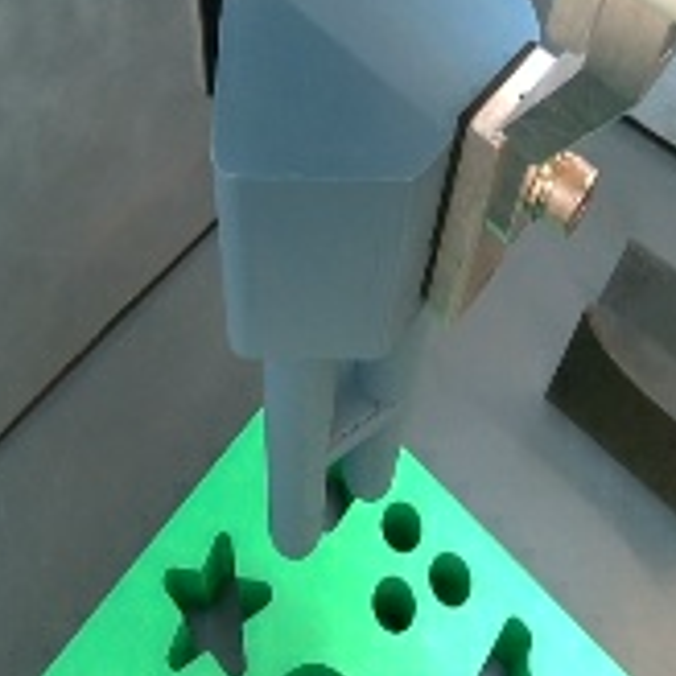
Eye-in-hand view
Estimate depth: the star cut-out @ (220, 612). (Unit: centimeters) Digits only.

36.5

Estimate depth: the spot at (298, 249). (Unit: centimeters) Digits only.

12.1

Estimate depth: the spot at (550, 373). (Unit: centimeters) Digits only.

45.6

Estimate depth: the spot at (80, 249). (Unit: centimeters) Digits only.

42.2

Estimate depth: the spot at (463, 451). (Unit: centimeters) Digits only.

42.6

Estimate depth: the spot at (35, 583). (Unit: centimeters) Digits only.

37.0

